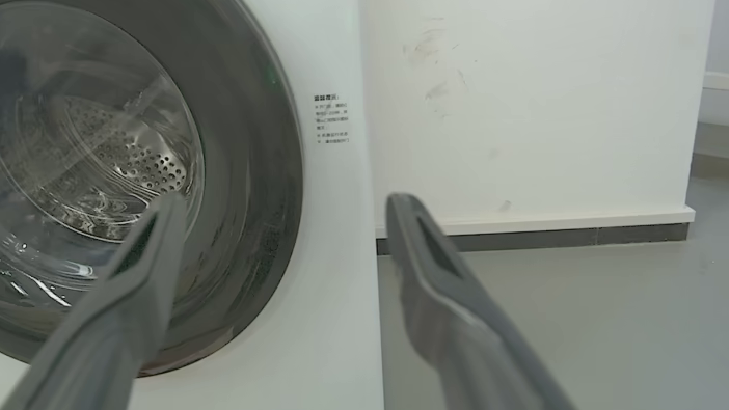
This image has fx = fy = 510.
Which of these two is further from the camera: the spot at (261, 46), the white wall at (541, 19)?
(A) the white wall at (541, 19) (B) the spot at (261, 46)
(A) the white wall at (541, 19)

camera to the spot at (320, 64) distance pls
(A) 17.3 in (B) 35.2 in (C) 71.8 in
(A) 17.3 in

Determine whether the spot at (209, 335) or the spot at (651, 200) is closer to the camera.
(A) the spot at (209, 335) (B) the spot at (651, 200)
(A) the spot at (209, 335)

Which one is closer to the lens, the spot at (455, 112) or the spot at (341, 366), in this image?
(A) the spot at (455, 112) (B) the spot at (341, 366)
(B) the spot at (341, 366)

distance from camera to the spot at (585, 340)?
(A) 36.8 in (B) 18.6 in
(A) 36.8 in

The white wall at (541, 19) from the spot at (341, 366), distance?
(A) 59.3 in (B) 42.4 in (C) 30.2 in (D) 83.1 in
(C) 30.2 in

How far is it from the spot at (261, 46) over to the spot at (651, 200)?
(A) 40.6 in (B) 20.8 in
(A) 40.6 in

What distance is there between the spot at (320, 64) and the spot at (455, 112)?
(A) 13.2 in (B) 26.9 in
(B) 26.9 in

